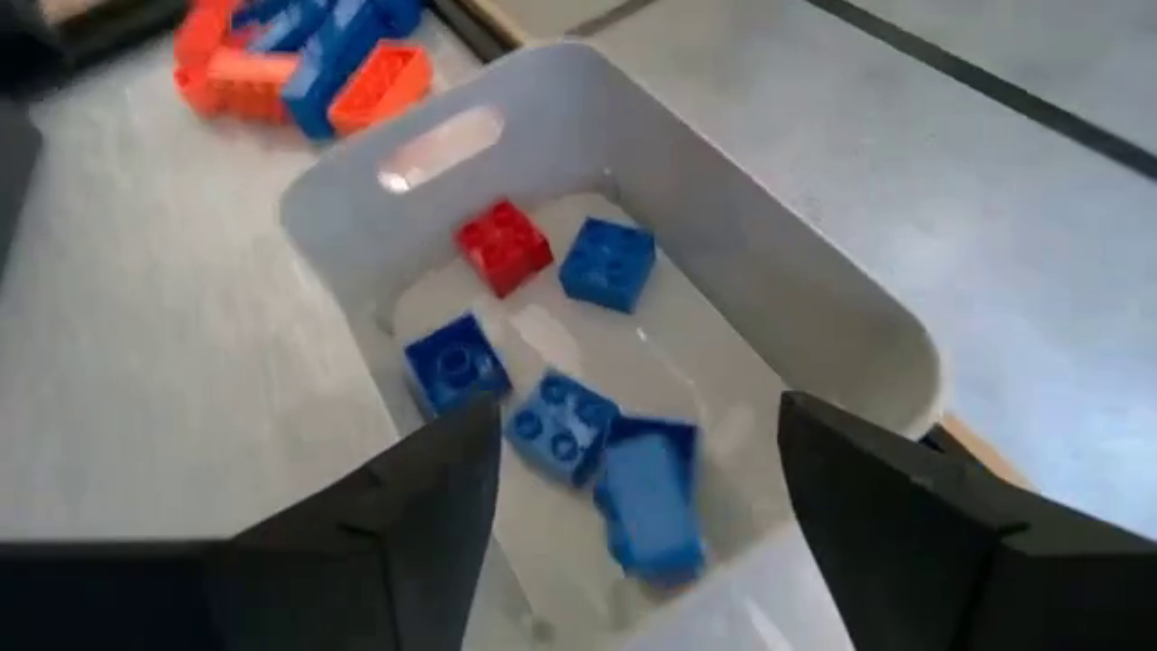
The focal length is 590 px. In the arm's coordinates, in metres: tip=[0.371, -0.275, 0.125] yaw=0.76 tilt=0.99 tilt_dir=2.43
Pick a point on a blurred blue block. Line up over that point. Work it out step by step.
Blurred blue block: at (646, 505)
Going straight down, the gripper lands at: (657, 549)
Offset right in the picture ≈ -0.002 m
Offset up in the picture ≈ 0.013 m
Picture right, in the arm's axes = (cos(yaw), sin(yaw)) = (cos(0.76), sin(0.76)) = (0.725, 0.689)
Picture up, in the arm's axes = (-sin(yaw), cos(yaw)) = (-0.689, 0.725)
Move = offset right × picture right + offset up × picture up = -0.002 × (0.725, 0.689) + 0.013 × (-0.689, 0.725) = (-0.010, 0.008) m
Target = tip + move = (0.371, -0.275) + (-0.010, 0.008) = (0.361, -0.267) m
Distance to move = √((-0.010)² + 0.008²) = 0.013 m
Lined up before the move (within 0.02 m)? 0.013 < 0.02, so yes
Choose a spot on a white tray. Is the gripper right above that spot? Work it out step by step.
White tray: at (760, 199)
Going straight down, the gripper lands at: (657, 549)
Offset right in the picture ≈ 0.041 m
Offset up in the picture ≈ 0.088 m
Picture right, in the arm's axes = (cos(yaw), sin(yaw)) = (cos(0.76), sin(0.76)) = (0.725, 0.689)
Picture up, in the arm's axes = (-sin(yaw), cos(yaw)) = (-0.689, 0.725)
Move = offset right × picture right + offset up × picture up = 0.041 × (0.725, 0.689) + 0.088 × (-0.689, 0.725) = (-0.031, 0.092) m
Target = tip + move = (0.371, -0.275) + (-0.031, 0.092) = (0.340, -0.183) m
Distance to move = √((-0.031)² + 0.092²) = 0.097 m
Lined up (within 0.02 m)? 0.097 ≥ 0.02, so no
